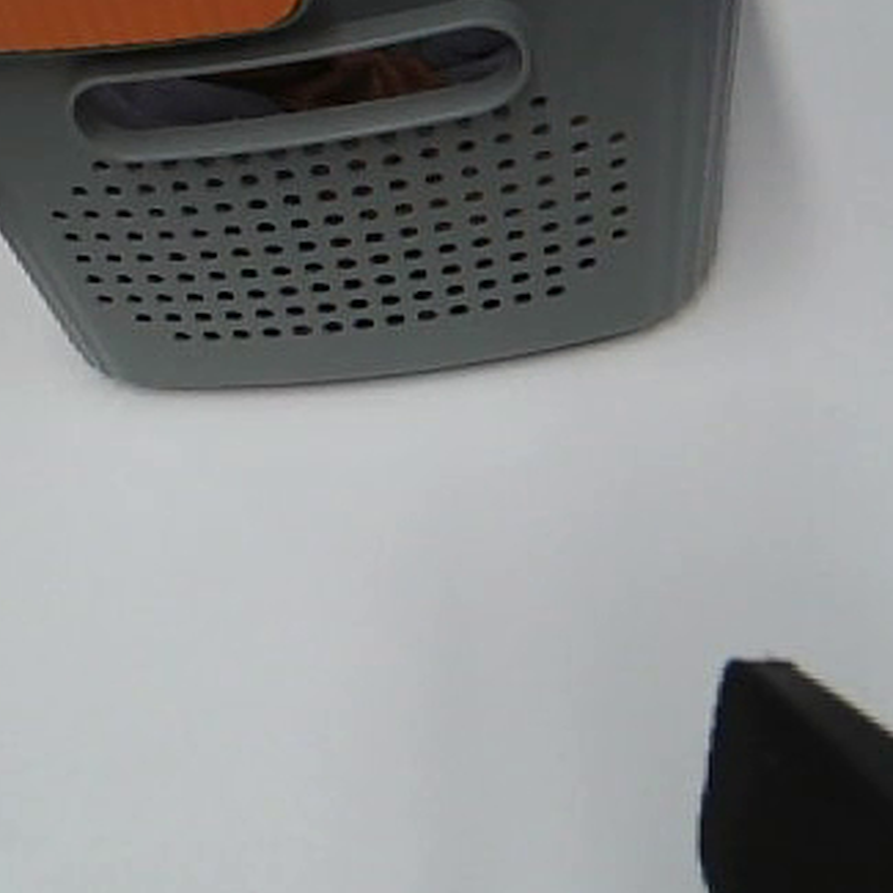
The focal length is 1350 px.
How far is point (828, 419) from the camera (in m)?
0.426
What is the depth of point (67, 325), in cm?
46.2
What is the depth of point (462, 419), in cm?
45.5
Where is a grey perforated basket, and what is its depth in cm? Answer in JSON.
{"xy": [523, 207], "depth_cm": 39.6}
